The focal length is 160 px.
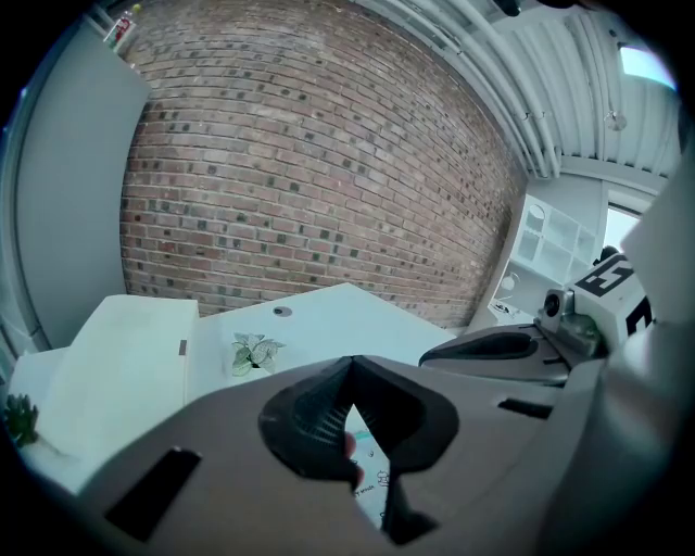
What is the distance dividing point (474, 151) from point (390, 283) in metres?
1.287

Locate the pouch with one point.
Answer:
[369,478]

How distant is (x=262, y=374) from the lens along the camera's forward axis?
240mm

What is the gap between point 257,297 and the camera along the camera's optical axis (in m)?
0.780

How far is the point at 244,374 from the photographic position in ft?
0.700

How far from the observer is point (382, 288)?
1054 mm

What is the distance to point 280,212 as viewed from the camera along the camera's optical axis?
2.227 ft

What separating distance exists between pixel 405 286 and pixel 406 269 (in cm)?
12.5

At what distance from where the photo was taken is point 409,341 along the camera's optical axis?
51.3 cm

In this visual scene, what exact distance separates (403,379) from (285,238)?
77.1 cm

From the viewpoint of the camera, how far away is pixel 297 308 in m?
0.527

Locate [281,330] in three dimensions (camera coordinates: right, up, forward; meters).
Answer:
(-0.177, -0.144, 0.405)

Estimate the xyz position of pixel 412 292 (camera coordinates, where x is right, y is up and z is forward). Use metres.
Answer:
(0.473, -0.124, 1.181)

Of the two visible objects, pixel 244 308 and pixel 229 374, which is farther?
pixel 244 308

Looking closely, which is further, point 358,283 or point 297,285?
point 358,283

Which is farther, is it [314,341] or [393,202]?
[393,202]

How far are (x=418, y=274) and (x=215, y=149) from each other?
4.463 feet

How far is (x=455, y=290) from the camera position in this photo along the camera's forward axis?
142.3 cm
